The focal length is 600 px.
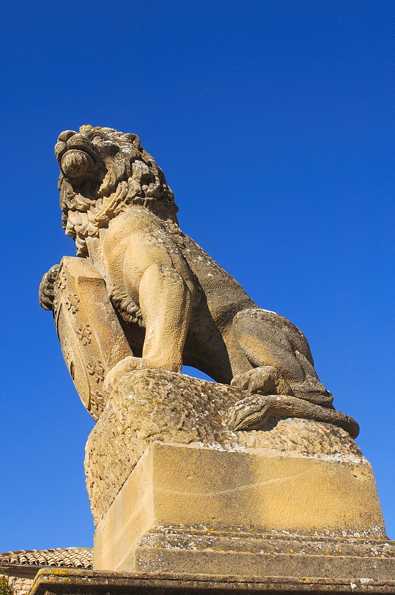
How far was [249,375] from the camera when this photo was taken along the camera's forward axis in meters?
4.22

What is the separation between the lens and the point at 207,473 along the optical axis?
346 centimetres

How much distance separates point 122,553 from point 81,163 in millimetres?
2894

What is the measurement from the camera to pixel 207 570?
3.03 m

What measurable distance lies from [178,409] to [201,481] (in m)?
0.45

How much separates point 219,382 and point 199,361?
0.77ft

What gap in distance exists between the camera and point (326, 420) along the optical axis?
4.28 meters

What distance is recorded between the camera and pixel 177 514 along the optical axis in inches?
130

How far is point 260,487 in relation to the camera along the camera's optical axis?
3.58 meters

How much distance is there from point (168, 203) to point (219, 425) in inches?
84.5

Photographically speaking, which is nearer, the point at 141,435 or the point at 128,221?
the point at 141,435

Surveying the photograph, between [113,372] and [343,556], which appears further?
[113,372]

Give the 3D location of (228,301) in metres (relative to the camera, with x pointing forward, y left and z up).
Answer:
(4.77, -0.25, -0.04)

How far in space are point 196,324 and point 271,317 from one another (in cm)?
62

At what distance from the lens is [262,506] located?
3.52 m

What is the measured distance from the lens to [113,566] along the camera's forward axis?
3.78m

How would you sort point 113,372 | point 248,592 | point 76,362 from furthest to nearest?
point 76,362
point 113,372
point 248,592

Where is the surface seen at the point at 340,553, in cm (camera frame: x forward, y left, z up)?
(337, -80, -143)

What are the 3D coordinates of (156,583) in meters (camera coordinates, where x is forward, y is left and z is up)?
(2.71, 0.18, -1.29)

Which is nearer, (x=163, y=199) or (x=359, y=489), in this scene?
(x=359, y=489)

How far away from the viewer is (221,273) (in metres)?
4.92

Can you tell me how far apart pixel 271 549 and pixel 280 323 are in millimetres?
1947

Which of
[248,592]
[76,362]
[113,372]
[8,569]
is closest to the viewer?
[248,592]
